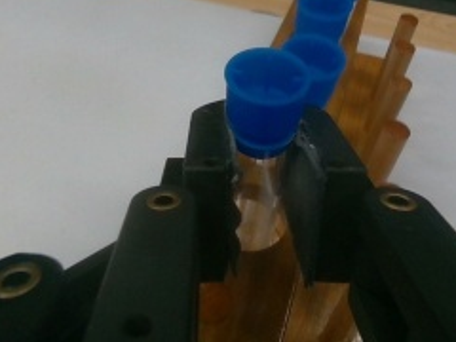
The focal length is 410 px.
- What's the overall length of the blue cap at (265, 73)? Tell me briefly.
- The estimated length of the blue cap at (265, 73) is 2.0 centimeters.
- Grasp planning: width of the blue cap at (265, 73)? Tell me briefly.
- A grasp on the blue cap at (265, 73) requires a jaw opening of about 1.3 centimeters.
